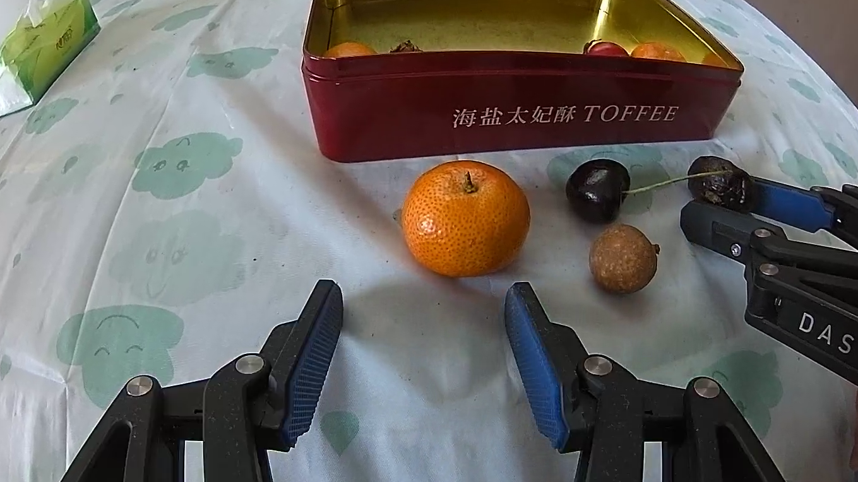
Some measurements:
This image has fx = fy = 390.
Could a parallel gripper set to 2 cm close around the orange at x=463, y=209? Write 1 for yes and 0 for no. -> 0
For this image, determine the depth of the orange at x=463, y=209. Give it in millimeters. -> 115
